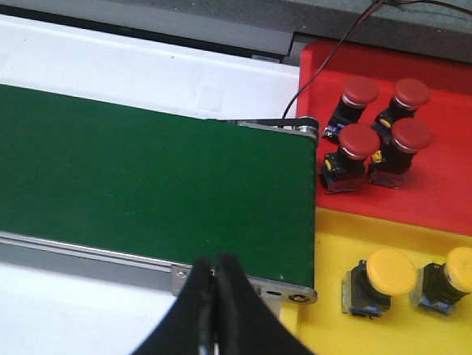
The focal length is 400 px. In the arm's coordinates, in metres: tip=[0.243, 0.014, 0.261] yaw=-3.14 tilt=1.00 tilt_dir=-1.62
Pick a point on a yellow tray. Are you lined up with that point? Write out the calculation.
Yellow tray: at (411, 344)
Going straight down, the gripper lands: below the picture
Error right in the picture ≈ 0.182 m
Error up in the picture ≈ 0.047 m
Picture right, in the arm's axes = (cos(yaw), sin(yaw)) = (cos(-3.14), sin(-3.14)) = (-1.000, -0.002)
Picture up, in the arm's axes = (-sin(yaw), cos(yaw)) = (0.002, -1.000)
Move = error right × picture right + error up × picture up = 0.182 × (-1.000, -0.002) + 0.047 × (0.002, -1.000) = (-0.182, -0.047) m
Target = tip + move = (0.243, 0.014) + (-0.182, -0.047) = (0.061, -0.033) m
Length of the move = √((-0.182)² + (-0.047)²) = 0.188 m
Lined up (within 0.02 m)? 0.188 ≥ 0.02, so no
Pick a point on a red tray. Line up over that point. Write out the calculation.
Red tray: at (435, 199)
Going straight down, the gripper lands: below the picture
Error right in the picture ≈ 0.251 m
Error up in the picture ≈ 0.195 m
Picture right, in the arm's axes = (cos(yaw), sin(yaw)) = (cos(-3.14), sin(-3.14)) = (-1.000, -0.002)
Picture up, in the arm's axes = (-sin(yaw), cos(yaw)) = (0.002, -1.000)
Move = error right × picture right + error up × picture up = 0.251 × (-1.000, -0.002) + 0.195 × (0.002, -1.000) = (-0.251, -0.196) m
Target = tip + move = (0.243, 0.014) + (-0.251, -0.196) = (-0.008, -0.182) m
Length of the move = √((-0.251)² + (-0.196)²) = 0.318 m
Already lined up (within 0.02 m)? 0.318 ≥ 0.02, so no
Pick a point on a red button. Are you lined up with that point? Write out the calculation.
Red button: at (411, 93)
Going straight down, the gripper lands: below the picture
Error right in the picture ≈ 0.212 m
Error up in the picture ≈ 0.271 m
Picture right, in the arm's axes = (cos(yaw), sin(yaw)) = (cos(-3.14), sin(-3.14)) = (-1.000, -0.002)
Picture up, in the arm's axes = (-sin(yaw), cos(yaw)) = (0.002, -1.000)
Move = error right × picture right + error up × picture up = 0.212 × (-1.000, -0.002) + 0.271 × (0.002, -1.000) = (-0.211, -0.271) m
Target = tip + move = (0.243, 0.014) + (-0.211, -0.271) = (0.032, -0.257) m
Length of the move = √((-0.211)² + (-0.271)²) = 0.343 m
Lined up (within 0.02 m)? 0.343 ≥ 0.02, so no
